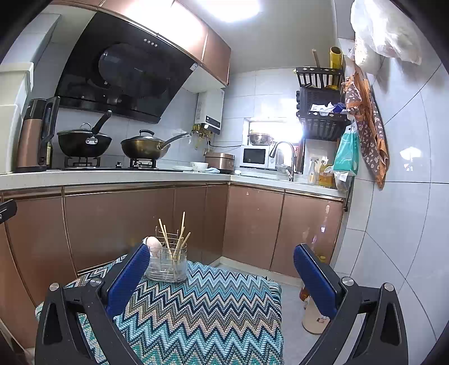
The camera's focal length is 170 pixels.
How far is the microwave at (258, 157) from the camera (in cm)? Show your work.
True span ~ 23.9 cm
Opposite edges: (258, 168), (259, 145)
Span in the image = sqrt((259 - 258)**2 + (168 - 145)**2) = 23 px
Distance from the camera = focal length * true span / span in the image = 170 * 23.9 / 23 = 176.7 cm
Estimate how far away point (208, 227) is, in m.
1.203
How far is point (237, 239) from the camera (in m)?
1.375
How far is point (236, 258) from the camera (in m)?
1.394
